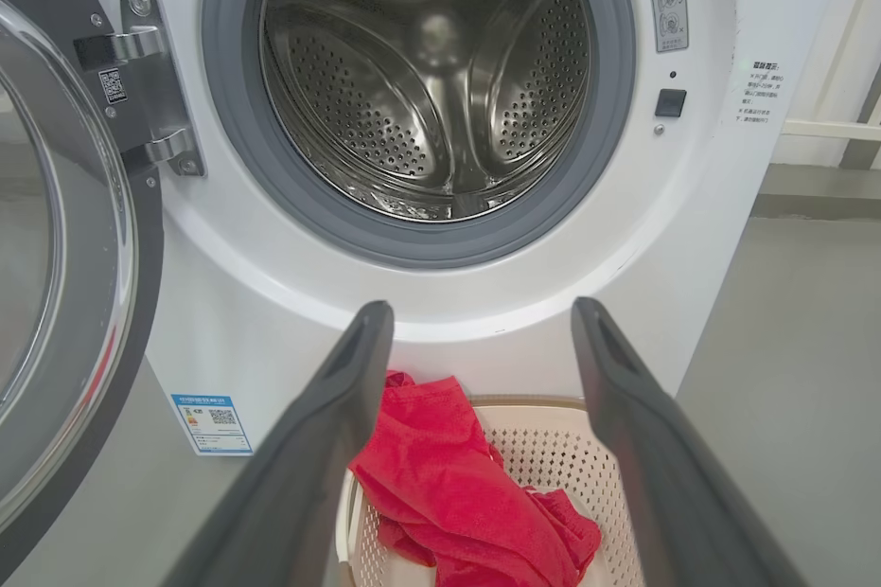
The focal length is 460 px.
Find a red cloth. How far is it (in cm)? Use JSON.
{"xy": [503, 535], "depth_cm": 40.5}
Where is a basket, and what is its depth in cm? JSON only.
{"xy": [541, 435], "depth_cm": 51.9}
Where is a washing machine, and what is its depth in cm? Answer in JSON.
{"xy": [255, 118], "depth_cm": 36.8}
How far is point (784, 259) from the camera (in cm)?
108.9
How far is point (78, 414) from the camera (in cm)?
23.4
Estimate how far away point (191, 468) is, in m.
0.567
